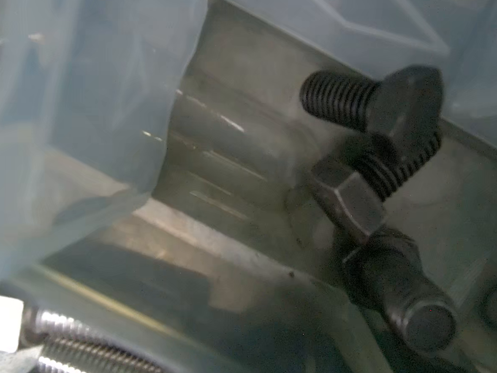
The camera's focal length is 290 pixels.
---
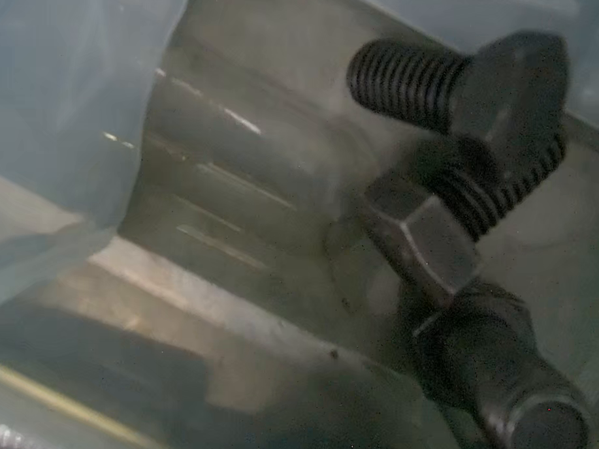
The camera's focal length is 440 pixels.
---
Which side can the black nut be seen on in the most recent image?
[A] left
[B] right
[B]
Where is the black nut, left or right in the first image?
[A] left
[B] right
[B]
